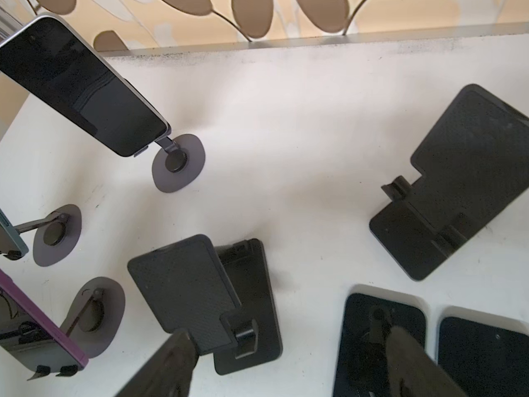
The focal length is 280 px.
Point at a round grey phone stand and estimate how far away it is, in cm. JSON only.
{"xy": [179, 161], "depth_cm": 38.9}
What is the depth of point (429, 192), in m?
0.218
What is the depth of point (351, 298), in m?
0.267
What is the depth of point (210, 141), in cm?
39.8
